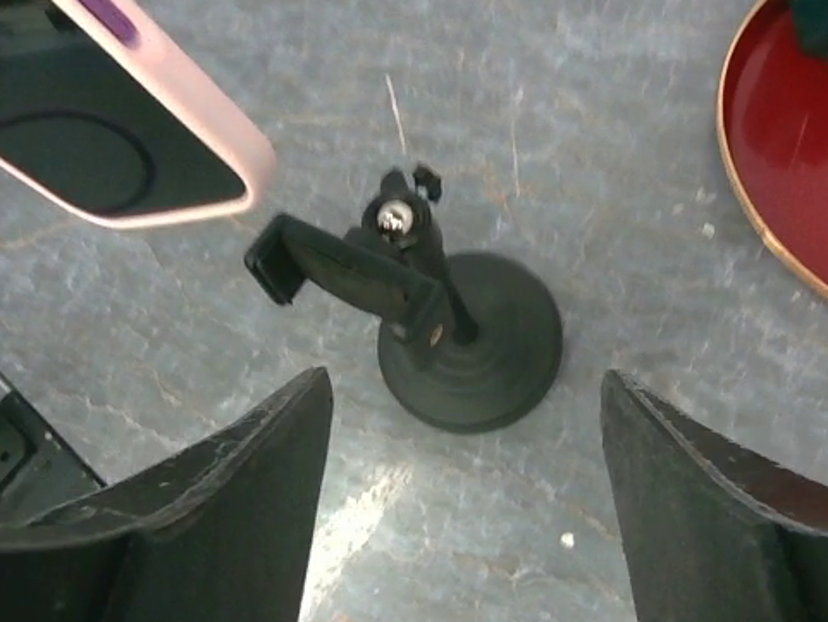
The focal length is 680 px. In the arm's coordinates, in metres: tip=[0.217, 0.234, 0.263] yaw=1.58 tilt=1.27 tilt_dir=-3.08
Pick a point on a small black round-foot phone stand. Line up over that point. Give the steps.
Small black round-foot phone stand: pixel (475, 385)
Going straight down, the gripper lands at: (541, 500)
Offset right in the picture ≈ -0.033 m
Offset up in the picture ≈ 0.063 m
Picture right, in the arm's axes = (cos(yaw), sin(yaw)) = (cos(1.58), sin(1.58)) = (-0.009, 1.000)
Picture up, in the arm's axes = (-sin(yaw), cos(yaw)) = (-1.000, -0.009)
Move = offset right × picture right + offset up × picture up = -0.033 × (-0.009, 1.000) + 0.063 × (-1.000, -0.009) = (-0.063, -0.034) m
Target = tip + move = (0.217, 0.234) + (-0.063, -0.034) = (0.154, 0.200) m
Distance to move = √((-0.063)² + (-0.034)²) = 0.072 m
Already lined up (within 0.02 m)? 0.072 ≥ 0.02, so no
